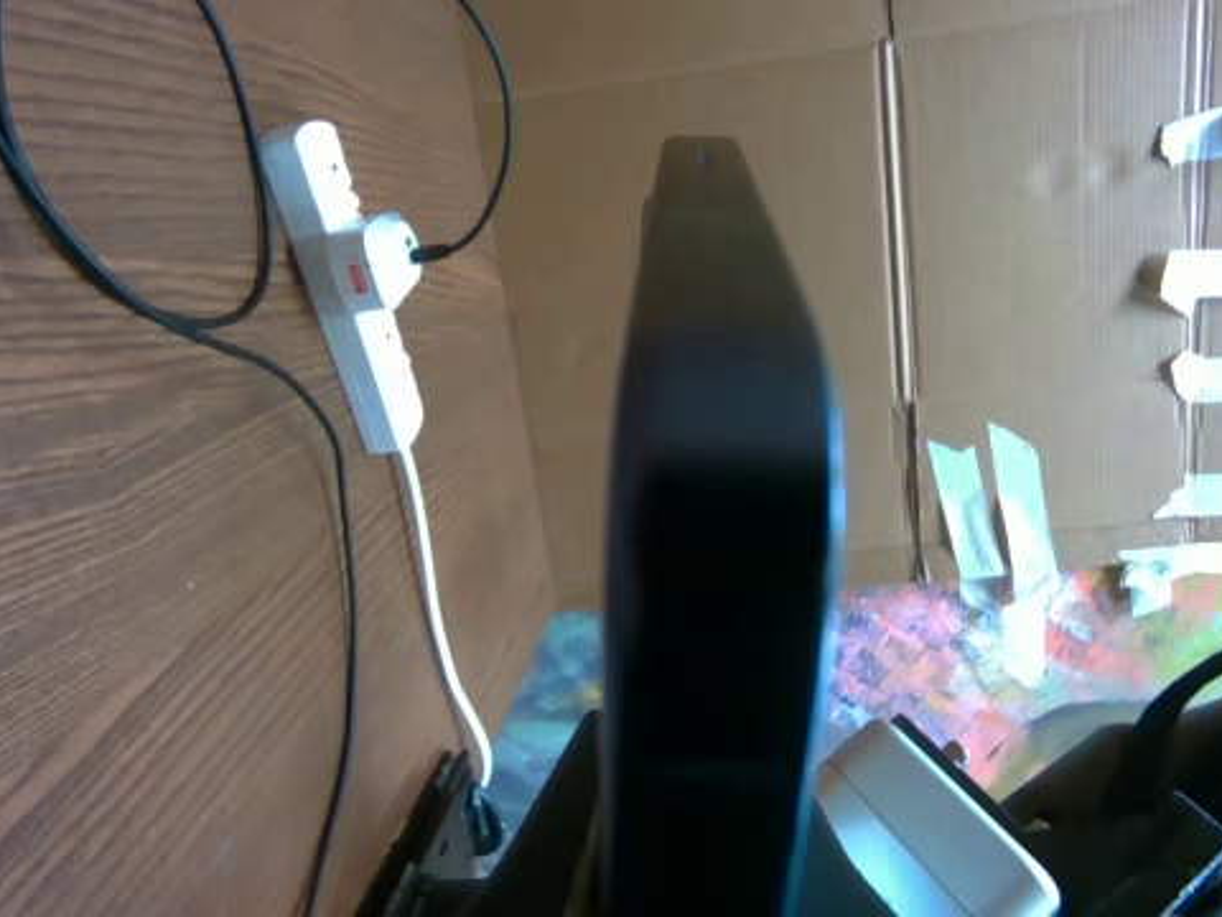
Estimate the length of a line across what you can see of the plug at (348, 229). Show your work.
Real size ≈ 20.3 cm
Opposite edges: (309, 123), (420, 424)
Size in pixels = sqrt((420 - 309)^2 + (424 - 123)^2) = 321 px
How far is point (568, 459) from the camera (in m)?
1.00
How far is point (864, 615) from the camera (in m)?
1.01
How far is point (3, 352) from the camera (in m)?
0.28
